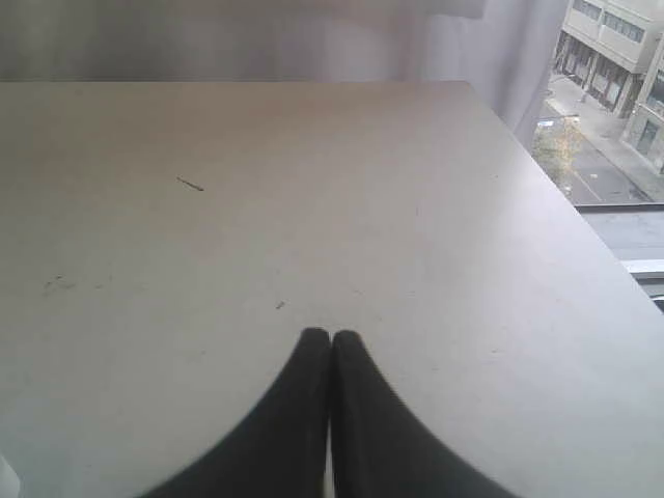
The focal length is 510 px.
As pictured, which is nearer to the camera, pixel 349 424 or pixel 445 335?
pixel 349 424

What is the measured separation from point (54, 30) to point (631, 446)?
715 mm

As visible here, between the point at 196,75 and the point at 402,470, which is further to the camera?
the point at 196,75

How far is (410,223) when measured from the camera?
0.421 m

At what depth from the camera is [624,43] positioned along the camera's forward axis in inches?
74.68

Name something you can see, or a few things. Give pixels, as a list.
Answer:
- window (613, 89)

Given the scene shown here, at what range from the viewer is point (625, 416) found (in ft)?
0.916

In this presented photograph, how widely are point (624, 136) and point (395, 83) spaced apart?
5.671ft

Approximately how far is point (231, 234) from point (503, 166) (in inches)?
10.66

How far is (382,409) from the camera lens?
83 millimetres

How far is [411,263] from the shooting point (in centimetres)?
38.1

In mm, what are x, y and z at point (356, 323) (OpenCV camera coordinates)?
(17, 63, 332)

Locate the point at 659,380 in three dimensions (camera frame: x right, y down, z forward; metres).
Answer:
(0.190, 0.089, 0.298)

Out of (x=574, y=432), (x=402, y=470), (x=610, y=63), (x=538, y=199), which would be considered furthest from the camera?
(x=610, y=63)

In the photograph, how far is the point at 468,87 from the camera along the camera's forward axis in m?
0.660

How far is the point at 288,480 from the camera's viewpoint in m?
0.061

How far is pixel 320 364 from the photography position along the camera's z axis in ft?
0.317

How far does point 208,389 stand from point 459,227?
0.766ft
